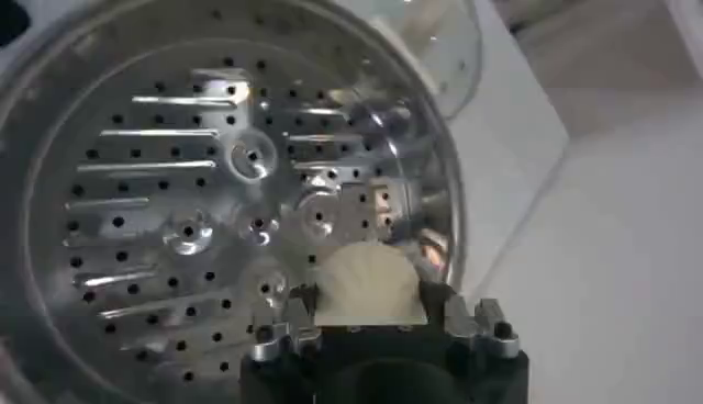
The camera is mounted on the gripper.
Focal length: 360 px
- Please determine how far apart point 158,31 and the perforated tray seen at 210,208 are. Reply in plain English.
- Looks like 12.2 cm.
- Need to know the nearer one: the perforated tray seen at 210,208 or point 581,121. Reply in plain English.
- The perforated tray seen at 210,208 is closest.
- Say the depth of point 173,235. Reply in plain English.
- Point 173,235 sits about 25.3 cm away.
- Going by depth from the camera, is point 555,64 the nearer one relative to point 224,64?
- Nope
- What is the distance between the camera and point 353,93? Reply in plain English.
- The depth is 31.6 cm.
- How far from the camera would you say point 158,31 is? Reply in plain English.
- Around 23.0 cm.
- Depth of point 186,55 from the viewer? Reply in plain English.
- 26.0 cm from the camera.
